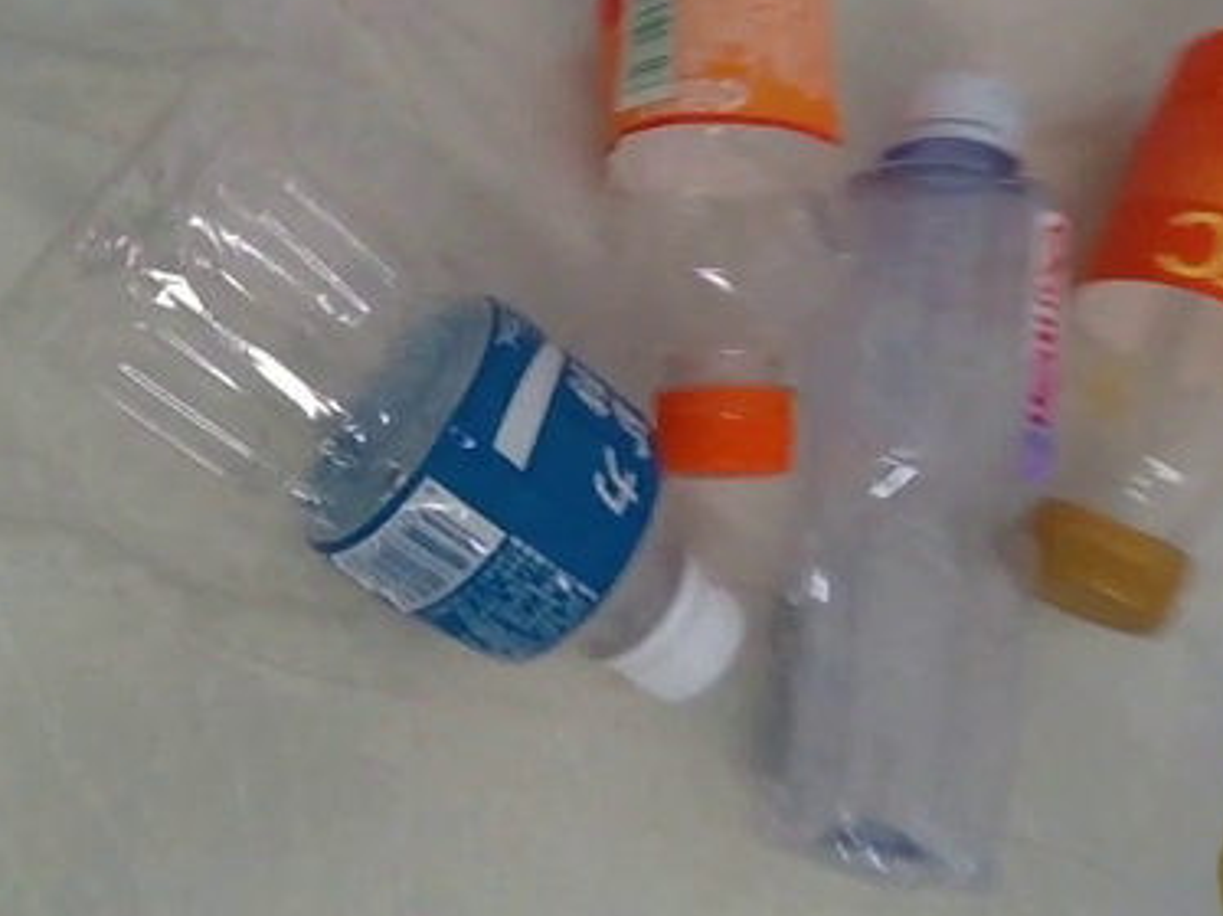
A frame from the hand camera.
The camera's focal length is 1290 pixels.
Question: Copying the photo's arrangement of the blue-label bottle @ (492, 482) and the orange-cap bottle @ (714, 96) onto a shelf, which side would the orange-cap bottle @ (714, 96) occupy, right or left?
Answer: right

Question: Wiping the photo from its left edge toward its right edge, which gets reached sooner, the blue-label bottle @ (492, 482) or the orange-cap bottle @ (714, 96)?
Answer: the blue-label bottle

Question: Suppose the gripper picks items starting from the bottom of the frame and working up. Which of the blue-label bottle @ (492, 482) or the orange-cap bottle @ (714, 96) does it pick first?
Answer: the blue-label bottle

